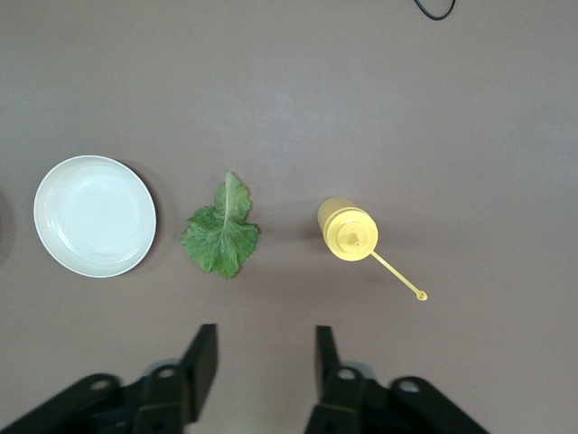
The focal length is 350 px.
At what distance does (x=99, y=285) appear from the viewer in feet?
1.964

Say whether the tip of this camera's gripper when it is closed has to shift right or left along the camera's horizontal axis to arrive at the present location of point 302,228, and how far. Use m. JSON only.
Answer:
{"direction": "right", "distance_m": 0.030}

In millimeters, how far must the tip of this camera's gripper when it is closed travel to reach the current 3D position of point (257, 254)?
425

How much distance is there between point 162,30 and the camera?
1.758 feet

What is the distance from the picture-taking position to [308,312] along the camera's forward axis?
59.9cm

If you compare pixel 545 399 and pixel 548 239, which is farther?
pixel 545 399

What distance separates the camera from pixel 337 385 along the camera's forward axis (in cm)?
11.0

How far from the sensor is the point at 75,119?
0.558 m

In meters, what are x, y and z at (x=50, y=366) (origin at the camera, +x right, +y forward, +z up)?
(-0.434, 0.622, -0.266)

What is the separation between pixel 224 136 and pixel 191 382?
482 mm

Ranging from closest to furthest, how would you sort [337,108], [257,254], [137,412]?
[137,412]
[337,108]
[257,254]

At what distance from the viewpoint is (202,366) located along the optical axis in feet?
0.438

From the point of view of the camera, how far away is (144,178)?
57.0 cm

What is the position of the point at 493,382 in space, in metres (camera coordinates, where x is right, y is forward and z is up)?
(0.358, 0.612, -0.289)

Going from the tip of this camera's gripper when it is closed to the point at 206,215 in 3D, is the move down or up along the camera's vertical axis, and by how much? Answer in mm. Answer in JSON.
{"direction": "up", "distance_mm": 64}

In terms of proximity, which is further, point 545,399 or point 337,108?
point 545,399

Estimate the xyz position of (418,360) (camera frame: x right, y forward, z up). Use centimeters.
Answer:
(22.3, 60.8, -24.8)

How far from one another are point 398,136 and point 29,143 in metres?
0.598

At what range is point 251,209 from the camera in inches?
22.65

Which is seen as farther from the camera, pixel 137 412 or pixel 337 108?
pixel 337 108

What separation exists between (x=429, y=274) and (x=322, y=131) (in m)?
0.296

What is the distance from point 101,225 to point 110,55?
0.889 ft

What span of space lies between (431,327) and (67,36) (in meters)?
0.758

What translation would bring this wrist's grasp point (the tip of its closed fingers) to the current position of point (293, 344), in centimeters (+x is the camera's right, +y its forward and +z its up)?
(1.4, 44.4, -15.9)

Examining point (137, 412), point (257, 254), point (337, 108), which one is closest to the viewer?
point (137, 412)

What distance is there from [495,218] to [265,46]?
460 millimetres

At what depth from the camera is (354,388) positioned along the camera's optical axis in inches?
4.30
